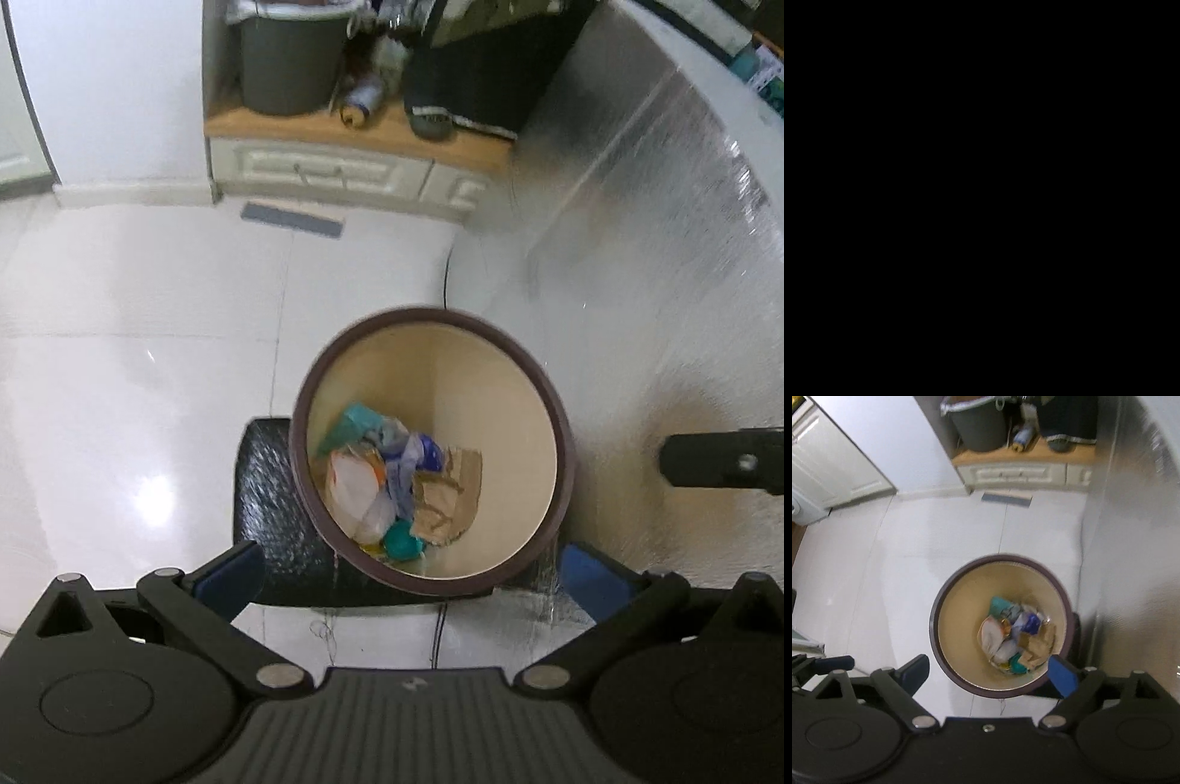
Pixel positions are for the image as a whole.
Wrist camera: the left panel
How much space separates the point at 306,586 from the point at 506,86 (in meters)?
0.972

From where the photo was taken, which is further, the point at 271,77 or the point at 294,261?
the point at 294,261

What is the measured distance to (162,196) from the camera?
901mm

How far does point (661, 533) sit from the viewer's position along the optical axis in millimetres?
327

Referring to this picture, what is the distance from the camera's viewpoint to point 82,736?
3.5 cm

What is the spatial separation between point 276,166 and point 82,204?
52.4 cm

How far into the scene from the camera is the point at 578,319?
496mm

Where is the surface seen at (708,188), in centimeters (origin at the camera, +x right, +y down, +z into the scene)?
(27.2, -19.0, 29.4)

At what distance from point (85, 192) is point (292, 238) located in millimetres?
562

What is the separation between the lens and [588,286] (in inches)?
18.87

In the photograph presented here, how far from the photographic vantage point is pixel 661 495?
1.098 feet

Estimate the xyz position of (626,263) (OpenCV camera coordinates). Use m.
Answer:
(0.242, -0.141, 0.414)

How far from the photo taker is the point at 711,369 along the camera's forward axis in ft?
0.970

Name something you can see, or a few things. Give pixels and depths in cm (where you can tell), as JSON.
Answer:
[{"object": "black bubble-wrapped block", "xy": [271, 514], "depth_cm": 54.7}, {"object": "blue wrapper", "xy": [427, 450], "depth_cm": 52.9}, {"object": "white plastic bag", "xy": [353, 489], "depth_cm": 50.0}, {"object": "grey bucket", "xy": [288, 54]}, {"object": "low cabinet", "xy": [341, 169], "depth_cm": 90.8}]

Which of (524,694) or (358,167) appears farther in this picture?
(358,167)

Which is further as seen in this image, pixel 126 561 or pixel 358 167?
pixel 358 167

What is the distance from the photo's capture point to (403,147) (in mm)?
845

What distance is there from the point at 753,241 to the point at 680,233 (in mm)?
90
